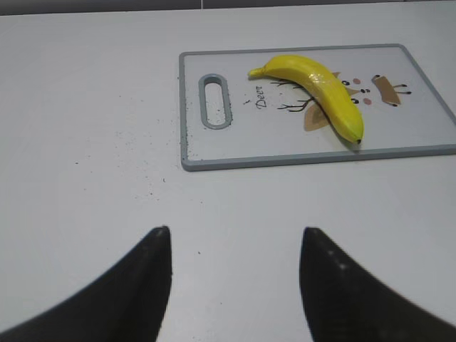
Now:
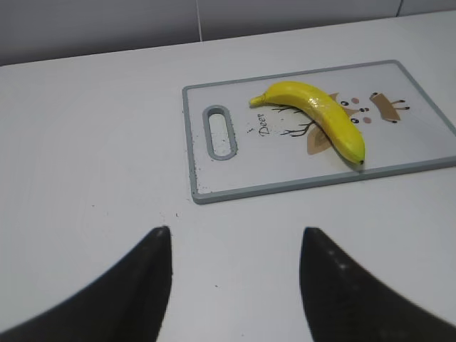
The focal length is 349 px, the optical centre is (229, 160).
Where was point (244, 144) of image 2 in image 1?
[240, 115]
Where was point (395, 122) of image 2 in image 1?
[395, 105]
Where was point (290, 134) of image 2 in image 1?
[287, 109]
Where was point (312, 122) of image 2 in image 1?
[311, 98]
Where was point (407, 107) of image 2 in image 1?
[409, 92]
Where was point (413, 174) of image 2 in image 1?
[410, 159]
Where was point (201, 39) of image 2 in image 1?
[202, 7]
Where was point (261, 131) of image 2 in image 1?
[258, 104]
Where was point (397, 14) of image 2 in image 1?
[405, 0]
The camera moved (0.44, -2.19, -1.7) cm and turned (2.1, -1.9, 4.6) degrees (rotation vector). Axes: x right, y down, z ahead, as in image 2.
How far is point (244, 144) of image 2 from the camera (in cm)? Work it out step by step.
Match in image 1: (240, 115)
Lens distortion: small
Corrected for the turn = (240, 115) rotated by (-2.1, 1.9, -4.6) degrees = (248, 127)
Disparity in y = 127 − 144 = -17 px
Pixels from centre = 127 − 160 = -33 px
Depth = (focal length × move down − pixels from centre × move ahead) ÷ disparity = (349 × (-2.19) − (-33) × (-1.7)) ÷ (-17) = (-764.31 − 56.1) ÷ (-17) = -820.41 ÷ (-17) = 48.3 cm
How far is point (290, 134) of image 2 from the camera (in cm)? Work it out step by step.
Match in image 1: (287, 109)
Lens distortion: small
Corrected for the turn = (287, 109) rotated by (-2.1, 1.9, -4.6) degrees = (295, 117)
Disparity in y = 117 − 134 = -17 px
Pixels from centre = 117 − 160 = -43 px
Depth = (focal length × move down − pixels from centre × move ahead) ÷ disparity = (349 × (-2.19) − (-43) × (-1.7)) ÷ (-17) = (-764.31 − 73.1) ÷ (-17) = -837.41 ÷ (-17) = 49.3 cm
